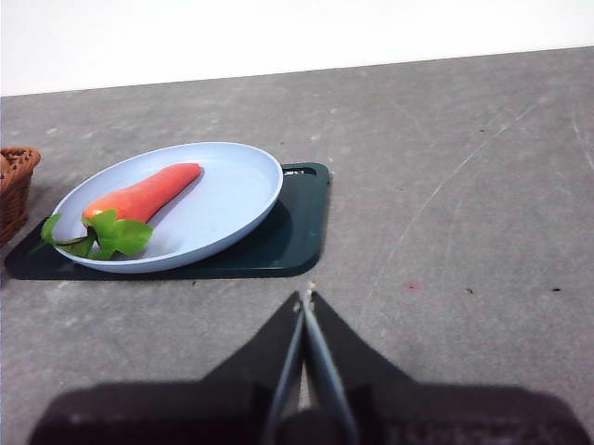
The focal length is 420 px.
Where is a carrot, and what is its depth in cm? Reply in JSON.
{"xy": [136, 201], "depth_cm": 34.6}
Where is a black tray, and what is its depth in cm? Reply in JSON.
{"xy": [283, 247], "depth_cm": 33.1}
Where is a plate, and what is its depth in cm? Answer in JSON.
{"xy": [234, 194], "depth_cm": 39.6}
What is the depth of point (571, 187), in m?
0.354
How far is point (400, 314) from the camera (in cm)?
26.9
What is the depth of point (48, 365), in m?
0.269
